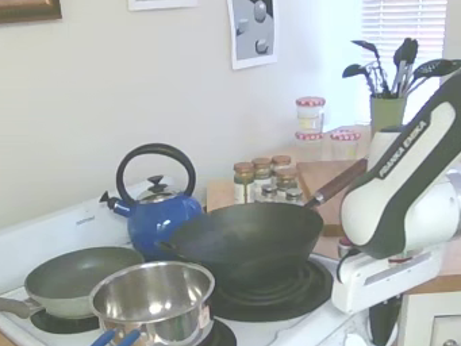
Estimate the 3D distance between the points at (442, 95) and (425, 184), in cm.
8.8
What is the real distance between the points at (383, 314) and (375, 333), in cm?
4.7
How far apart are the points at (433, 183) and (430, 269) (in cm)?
31.7
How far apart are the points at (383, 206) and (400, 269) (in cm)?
23.5
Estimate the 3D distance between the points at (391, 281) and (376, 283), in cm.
3.1
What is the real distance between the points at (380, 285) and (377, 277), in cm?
1.4
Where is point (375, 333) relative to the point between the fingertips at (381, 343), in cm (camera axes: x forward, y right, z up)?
-1.1, -1.4, 1.9
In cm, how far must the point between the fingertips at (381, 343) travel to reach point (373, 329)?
3.3
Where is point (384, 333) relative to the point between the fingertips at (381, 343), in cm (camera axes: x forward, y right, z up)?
-2.4, -0.4, 2.2
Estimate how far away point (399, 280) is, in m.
0.775
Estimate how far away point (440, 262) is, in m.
0.809
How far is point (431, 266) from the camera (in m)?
0.805
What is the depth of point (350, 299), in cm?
73.2
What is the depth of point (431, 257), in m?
0.798
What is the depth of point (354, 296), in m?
0.735
